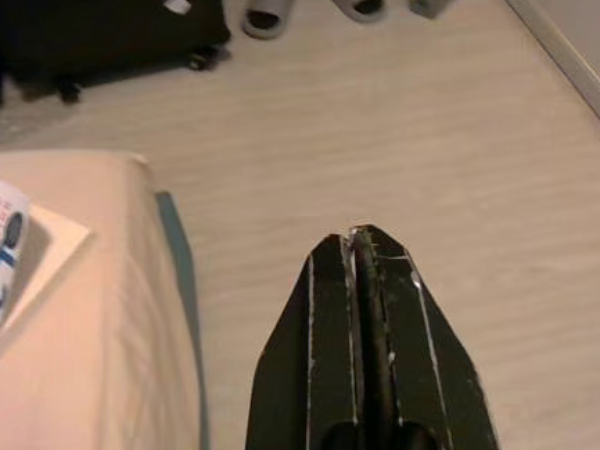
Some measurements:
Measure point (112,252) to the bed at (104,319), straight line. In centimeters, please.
7.6 cm

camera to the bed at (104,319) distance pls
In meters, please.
0.538 m

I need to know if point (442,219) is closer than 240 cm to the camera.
yes

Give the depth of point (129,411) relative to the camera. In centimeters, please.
49.1 cm

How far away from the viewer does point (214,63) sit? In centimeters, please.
133.8 cm

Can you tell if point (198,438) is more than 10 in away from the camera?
yes

